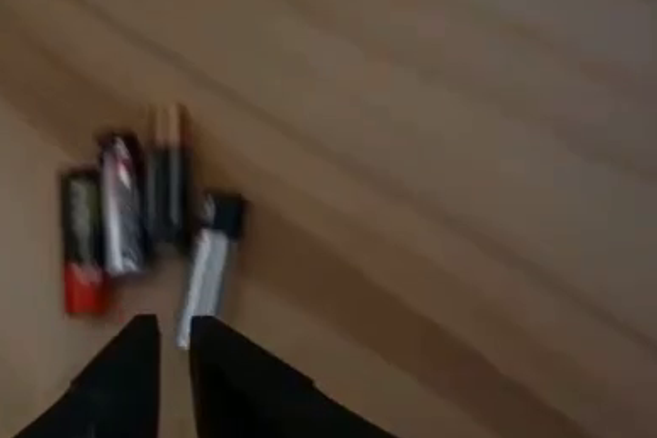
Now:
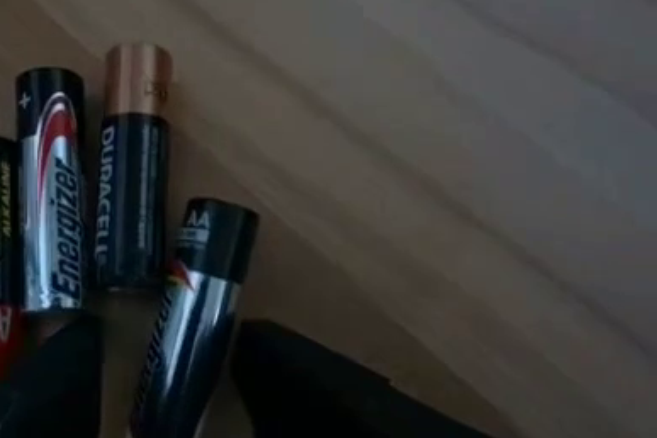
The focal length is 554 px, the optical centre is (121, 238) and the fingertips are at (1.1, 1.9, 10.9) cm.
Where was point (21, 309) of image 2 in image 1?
[104, 267]
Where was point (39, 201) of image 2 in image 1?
[112, 204]
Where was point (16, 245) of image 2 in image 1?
[100, 230]
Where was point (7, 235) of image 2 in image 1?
[95, 224]
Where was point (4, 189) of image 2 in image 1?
[91, 199]
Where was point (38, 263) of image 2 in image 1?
[112, 241]
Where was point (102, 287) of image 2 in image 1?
[151, 249]
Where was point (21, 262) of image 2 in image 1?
[103, 239]
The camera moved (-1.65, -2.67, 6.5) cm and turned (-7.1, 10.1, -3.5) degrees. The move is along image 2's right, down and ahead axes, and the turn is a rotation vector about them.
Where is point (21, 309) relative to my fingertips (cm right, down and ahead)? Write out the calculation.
In image 1: (104, 267)
Lens distortion: small
With the camera's turn undone = (104, 267) rotated by (7.1, -10.1, 3.5) degrees = (5, 194)
Parallax in y = 194 - 309 = -115 px
Pixels from centre = 194 - 238 = -44 px
Depth = (focal length × move down - pixels from centre × move ahead) / parallax = (554 × (-2.67) - (-44) × 6.5) / (-115) = (-1479.18 - (-286)) / (-115) = -1193.18 / (-115) = 10.4 cm
Right of the camera = (x - centre x) × depth / focal length = (21 - 121) × 10.4 / 554 = -1.9 cm
Down from the camera = (y - centre y) × depth / focal length = (309 - 238) × 10.4 / 554 = 1.3 cm
Offset = (right, down, depth) - fingertips = (-1.9, 1.3, 10.4) - (1.1, 1.9, 10.9) = (-3.0, -0.6, -0.5) cm
Is that point where the fingertips would close? maybe
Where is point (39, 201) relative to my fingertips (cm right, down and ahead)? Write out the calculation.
In image 1: (112, 204)
Lens distortion: small
With the camera's turn undone = (112, 204) rotated by (7.1, -10.1, 3.5) degrees = (16, 129)
Parallax in y = 129 - 201 = -72 px
Pixels from centre = 129 - 238 = -109 px
Depth = (focal length × move down - pixels from centre × move ahead) / parallax = (554 × (-2.67) - (-109) × 6.5) / (-72) = (-1479.18 - (-708.5)) / (-72) = -770.68 / (-72) = 10.7 cm
Right of the camera = (x - centre x) × depth / focal length = (39 - 121) × 10.7 / 554 = -1.6 cm
Down from the camera = (y - centre y) × depth / focal length = (201 - 238) × 10.7 / 554 = -0.7 cm
Offset = (right, down, depth) - fingertips = (-1.6, -0.7, 10.7) - (1.1, 1.9, 10.9) = (-2.7, -2.6, -0.2) cm
Is that point where the fingertips would close? no
